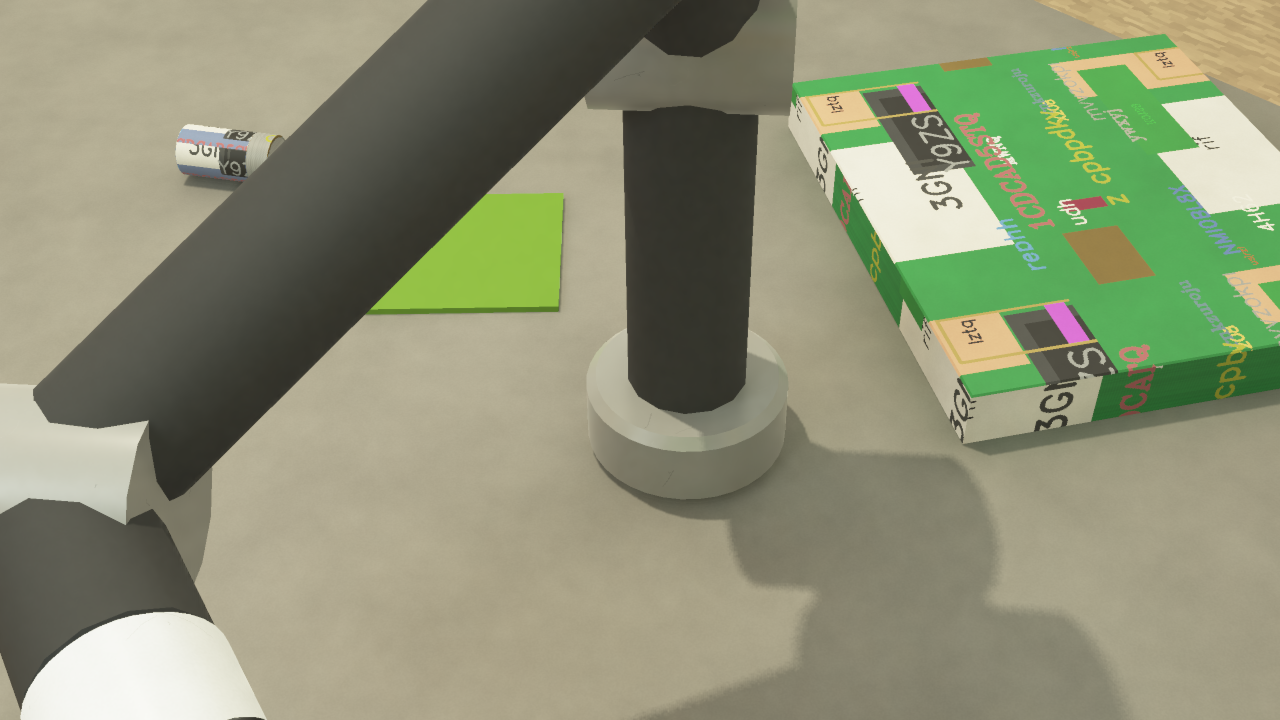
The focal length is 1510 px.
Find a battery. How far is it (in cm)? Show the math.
Position in the image: (223, 151)
Edges: (226, 179), (232, 129)
Size in pixels = √((232 - 226)² + (179 - 129)²) = 50 px
Real size ≈ 2.6 cm
Depth = focal length · real size / size in pixels = 1510 · 2.6 / 50 = 78.5 cm
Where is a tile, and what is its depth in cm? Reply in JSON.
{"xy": [488, 261], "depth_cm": 72.1}
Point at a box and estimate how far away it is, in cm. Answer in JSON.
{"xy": [1059, 228], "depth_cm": 69.5}
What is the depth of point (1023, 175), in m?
0.73
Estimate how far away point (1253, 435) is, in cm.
63.3
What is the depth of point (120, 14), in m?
0.91
